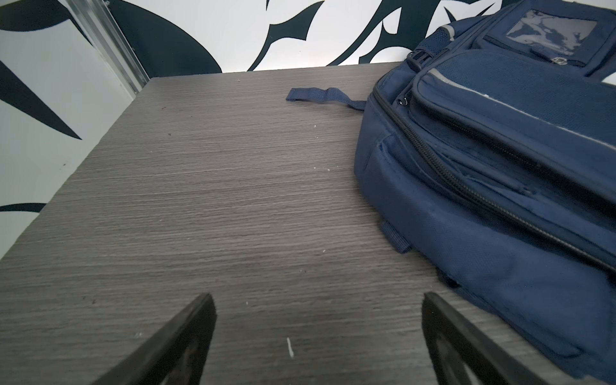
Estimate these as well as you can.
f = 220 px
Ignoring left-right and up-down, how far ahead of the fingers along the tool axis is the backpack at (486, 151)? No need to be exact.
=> 89 mm
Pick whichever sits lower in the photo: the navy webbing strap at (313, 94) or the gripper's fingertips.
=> the gripper's fingertips
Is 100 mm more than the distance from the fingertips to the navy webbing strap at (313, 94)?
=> nope
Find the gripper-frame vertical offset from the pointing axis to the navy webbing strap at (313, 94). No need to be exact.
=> up 58 mm
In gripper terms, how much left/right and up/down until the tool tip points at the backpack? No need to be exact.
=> right 127 mm / up 38 mm
